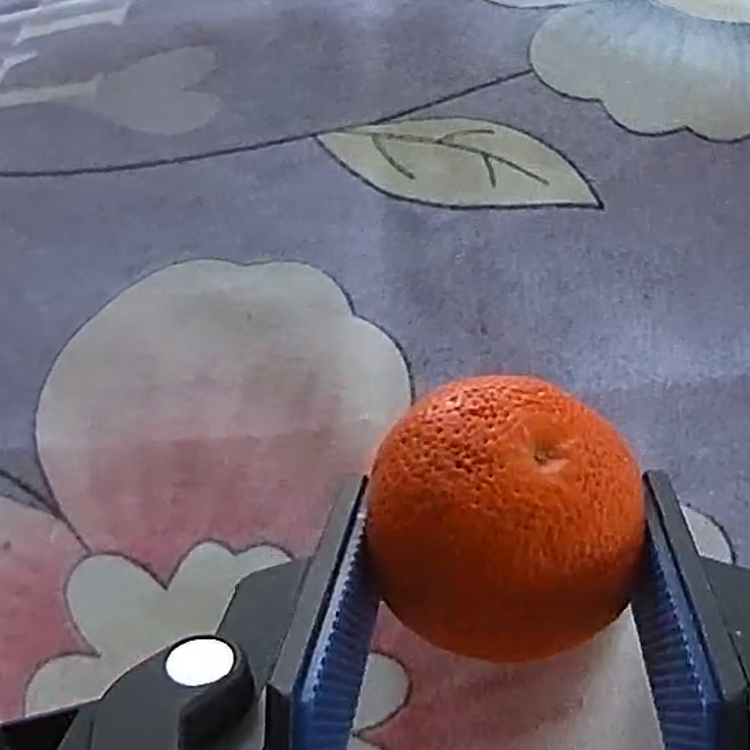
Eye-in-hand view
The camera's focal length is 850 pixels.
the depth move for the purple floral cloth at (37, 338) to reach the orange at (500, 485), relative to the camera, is closer
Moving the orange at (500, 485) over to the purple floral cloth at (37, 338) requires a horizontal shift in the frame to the left.
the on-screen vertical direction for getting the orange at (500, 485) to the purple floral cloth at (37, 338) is up
